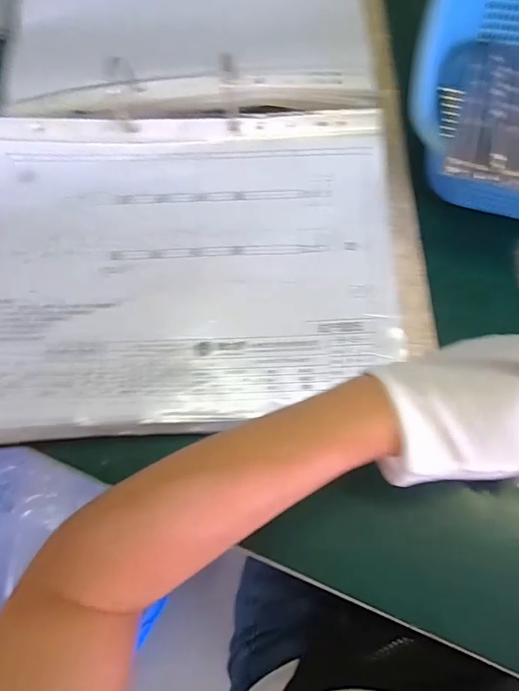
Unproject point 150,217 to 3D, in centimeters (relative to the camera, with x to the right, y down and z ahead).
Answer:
(-7.6, -9.4, 36.0)

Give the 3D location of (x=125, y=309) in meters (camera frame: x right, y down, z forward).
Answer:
(-0.088, -0.025, 0.341)

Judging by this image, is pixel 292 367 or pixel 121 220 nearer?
pixel 292 367

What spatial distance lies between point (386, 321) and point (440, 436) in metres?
0.127

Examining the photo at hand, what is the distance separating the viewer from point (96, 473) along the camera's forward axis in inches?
13.06

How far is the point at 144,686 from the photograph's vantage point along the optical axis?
887 millimetres

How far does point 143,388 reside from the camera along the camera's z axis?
1.039 ft

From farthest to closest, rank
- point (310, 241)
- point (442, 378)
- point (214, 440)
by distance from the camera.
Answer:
point (310, 241) → point (214, 440) → point (442, 378)

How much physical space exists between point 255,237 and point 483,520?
1.305ft

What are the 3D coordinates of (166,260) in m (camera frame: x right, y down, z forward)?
(-0.062, -0.061, 0.348)

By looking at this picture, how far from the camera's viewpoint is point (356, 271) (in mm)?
319

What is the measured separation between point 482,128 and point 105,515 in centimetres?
31.7

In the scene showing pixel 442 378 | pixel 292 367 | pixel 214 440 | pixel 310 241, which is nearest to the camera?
pixel 442 378

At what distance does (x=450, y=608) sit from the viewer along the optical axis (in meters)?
0.478

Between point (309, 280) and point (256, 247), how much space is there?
0.158ft

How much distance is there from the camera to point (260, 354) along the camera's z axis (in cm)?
31.0

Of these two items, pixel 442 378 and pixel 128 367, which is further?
pixel 128 367

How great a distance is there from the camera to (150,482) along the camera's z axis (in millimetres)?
243

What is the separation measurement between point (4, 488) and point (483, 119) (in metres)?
0.827

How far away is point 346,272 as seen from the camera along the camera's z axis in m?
0.320

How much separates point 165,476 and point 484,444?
0.156m

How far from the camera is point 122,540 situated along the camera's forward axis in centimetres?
23.6

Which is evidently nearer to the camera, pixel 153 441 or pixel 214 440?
pixel 214 440
